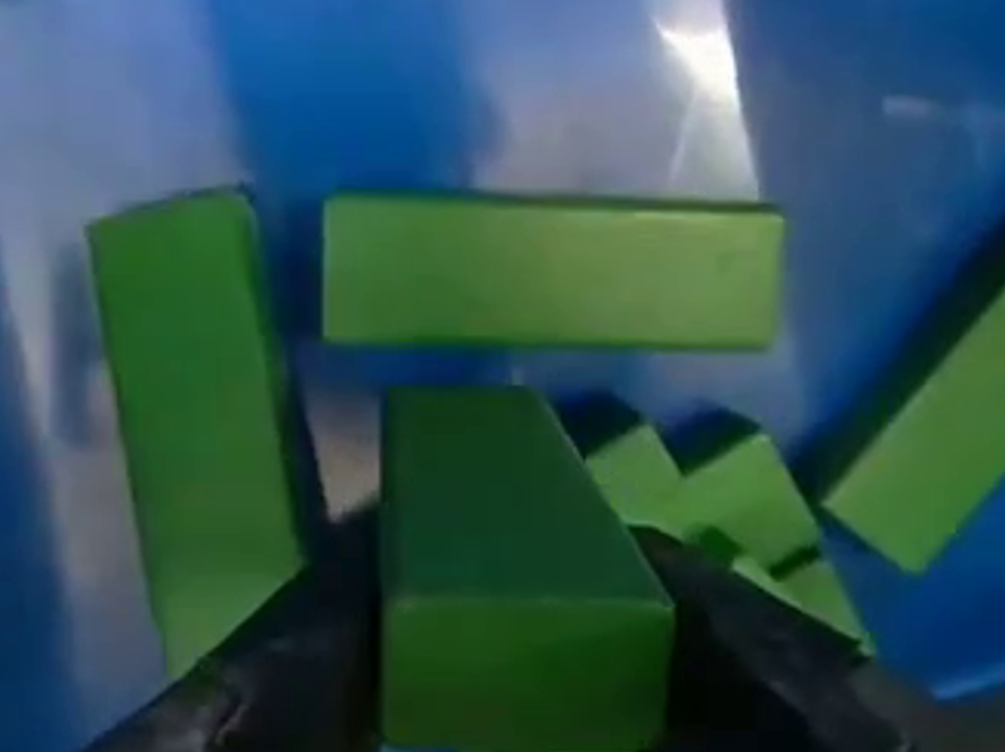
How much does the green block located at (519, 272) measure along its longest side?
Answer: 71 mm
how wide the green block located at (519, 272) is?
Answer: 22 mm
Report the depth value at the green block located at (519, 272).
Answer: 154 mm
